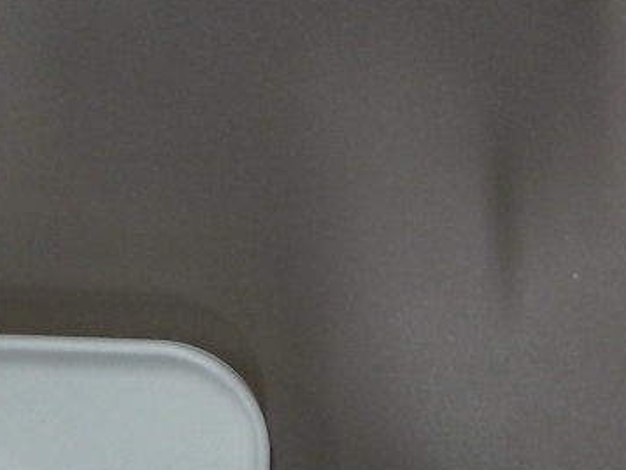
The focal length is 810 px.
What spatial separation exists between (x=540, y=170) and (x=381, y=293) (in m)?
0.061

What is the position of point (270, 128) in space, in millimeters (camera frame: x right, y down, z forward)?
(-12, -31, 244)

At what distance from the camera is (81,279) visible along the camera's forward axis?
0.844ft

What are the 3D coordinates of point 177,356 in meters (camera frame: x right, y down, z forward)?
(-0.043, 0.039, 0.257)

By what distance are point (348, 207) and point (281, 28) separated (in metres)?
0.056

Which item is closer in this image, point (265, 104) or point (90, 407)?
point (265, 104)

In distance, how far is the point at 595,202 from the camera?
0.241 meters

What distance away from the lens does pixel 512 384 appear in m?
0.253

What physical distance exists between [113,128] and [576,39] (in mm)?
138

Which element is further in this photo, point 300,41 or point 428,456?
point 428,456

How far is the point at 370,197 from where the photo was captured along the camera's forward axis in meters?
0.246

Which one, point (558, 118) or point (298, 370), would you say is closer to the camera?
point (558, 118)

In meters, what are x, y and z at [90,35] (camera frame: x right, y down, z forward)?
(-0.065, -0.058, 0.244)

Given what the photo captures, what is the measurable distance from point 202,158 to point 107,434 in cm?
9.6

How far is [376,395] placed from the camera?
25.7 centimetres

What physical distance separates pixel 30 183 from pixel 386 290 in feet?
0.374

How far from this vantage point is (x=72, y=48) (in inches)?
9.63

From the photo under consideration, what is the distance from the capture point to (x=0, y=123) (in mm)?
250

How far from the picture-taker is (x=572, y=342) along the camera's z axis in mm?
249

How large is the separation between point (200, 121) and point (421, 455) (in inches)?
4.98

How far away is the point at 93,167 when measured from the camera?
250mm
